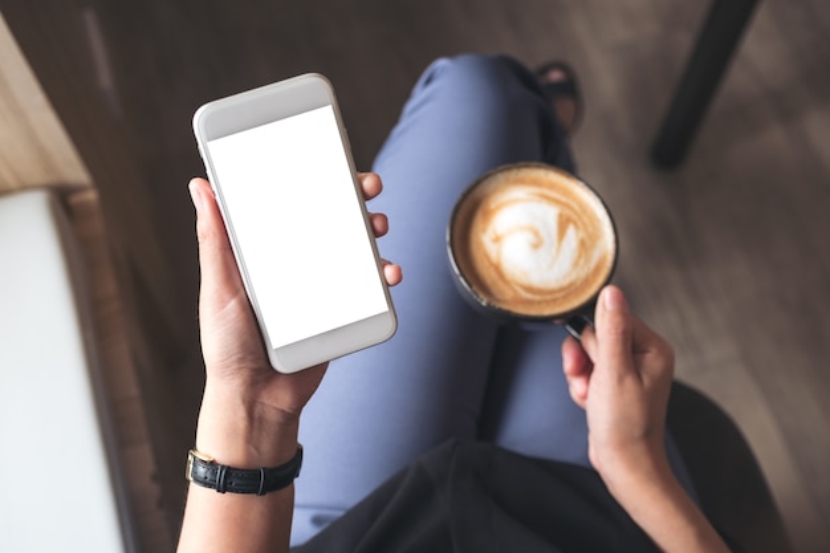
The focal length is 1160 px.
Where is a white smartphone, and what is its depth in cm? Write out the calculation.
Position in the image: (297, 220)
Opposite edges: (257, 90), (337, 356)
Size in the image = √((337 − 257)² + (356 − 90)²) = 278 px
Physical size ≈ 13.7 cm
Distance = focal length × physical size / size in the image = 1160 × 13.7 / 278 = 57.2 cm
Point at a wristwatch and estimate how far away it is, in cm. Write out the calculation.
Position in the image: (241, 475)
Opposite edges: (186, 472), (298, 475)
Size in the image = √((298 − 186)² + (475 − 472)²) = 112 px
Physical size ≈ 5.6 cm
Distance = focal length × physical size / size in the image = 1160 × 5.6 / 112 = 58.0 cm
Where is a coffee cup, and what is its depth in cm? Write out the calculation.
Position in the image: (532, 245)
Opposite edges: (459, 199), (601, 289)
Size in the image = √((601 − 459)² + (289 − 199)²) = 168 px
Physical size ≈ 9.4 cm
Distance = focal length × physical size / size in the image = 1160 × 9.4 / 168 = 64.9 cm
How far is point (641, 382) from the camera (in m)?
0.621
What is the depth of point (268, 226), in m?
0.573
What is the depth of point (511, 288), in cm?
64.4
